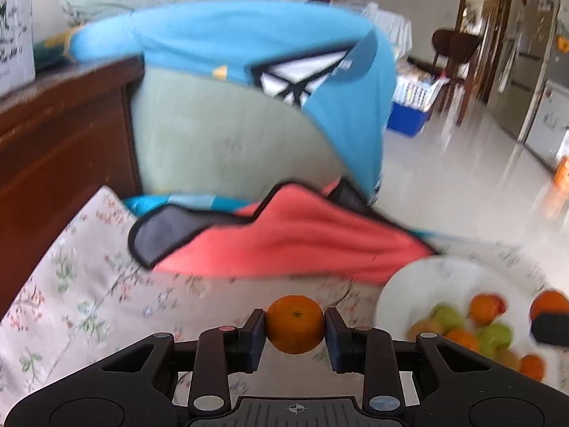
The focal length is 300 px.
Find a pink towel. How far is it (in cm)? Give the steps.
Position in the image: (302, 235)
Endpoints: (293, 275), (297, 185)
Apparent size = √((297 − 293)² + (275 − 185)²) = 90 px
Actual size ≈ 8.9 cm
Distance from the camera = focal length × actual size / apparent size = 300 × 8.9 / 90 = 29.7 cm
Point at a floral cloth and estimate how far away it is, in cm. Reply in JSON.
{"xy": [88, 302], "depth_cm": 21.6}
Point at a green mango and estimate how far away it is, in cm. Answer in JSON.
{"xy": [443, 314], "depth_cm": 22.2}
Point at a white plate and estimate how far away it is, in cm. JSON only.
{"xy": [434, 280], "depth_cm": 27.4}
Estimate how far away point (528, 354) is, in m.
0.194
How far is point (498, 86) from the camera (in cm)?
252.8
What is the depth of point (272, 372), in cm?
20.2
